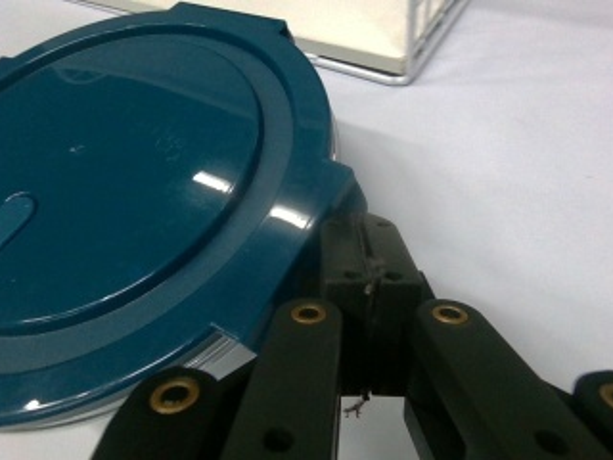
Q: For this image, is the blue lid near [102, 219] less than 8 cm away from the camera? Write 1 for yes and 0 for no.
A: 0
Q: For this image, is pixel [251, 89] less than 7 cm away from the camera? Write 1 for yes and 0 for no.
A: 0
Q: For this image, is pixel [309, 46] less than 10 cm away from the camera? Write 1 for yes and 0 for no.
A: 0
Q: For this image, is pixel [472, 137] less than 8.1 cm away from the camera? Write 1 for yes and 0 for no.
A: 0
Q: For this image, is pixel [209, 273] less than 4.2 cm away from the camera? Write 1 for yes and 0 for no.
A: 0
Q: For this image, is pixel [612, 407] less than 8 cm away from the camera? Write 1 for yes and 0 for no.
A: 1
